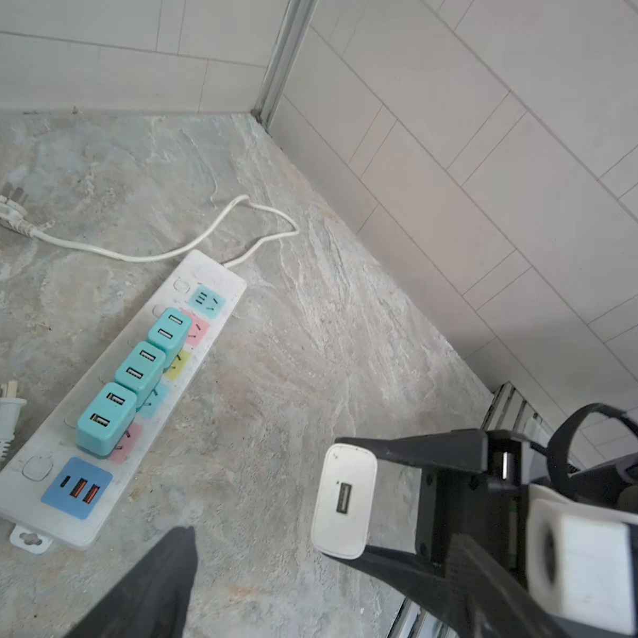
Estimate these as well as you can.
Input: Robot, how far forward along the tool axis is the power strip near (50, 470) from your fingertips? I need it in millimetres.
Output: About 132 mm
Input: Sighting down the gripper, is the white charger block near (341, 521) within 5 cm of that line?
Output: Nope
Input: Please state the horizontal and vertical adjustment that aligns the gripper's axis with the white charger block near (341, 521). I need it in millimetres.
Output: Right 7 mm, down 63 mm
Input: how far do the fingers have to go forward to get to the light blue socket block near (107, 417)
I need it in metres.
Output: About 0.146 m
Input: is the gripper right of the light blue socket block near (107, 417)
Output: Yep
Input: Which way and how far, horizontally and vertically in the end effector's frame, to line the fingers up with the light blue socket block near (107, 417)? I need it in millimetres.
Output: Left 160 mm, down 81 mm
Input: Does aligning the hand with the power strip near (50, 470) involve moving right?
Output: Nope
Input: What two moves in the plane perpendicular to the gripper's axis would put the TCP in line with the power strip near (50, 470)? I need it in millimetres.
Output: Left 205 mm, down 117 mm
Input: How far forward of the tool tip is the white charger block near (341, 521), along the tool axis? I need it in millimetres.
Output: About 51 mm
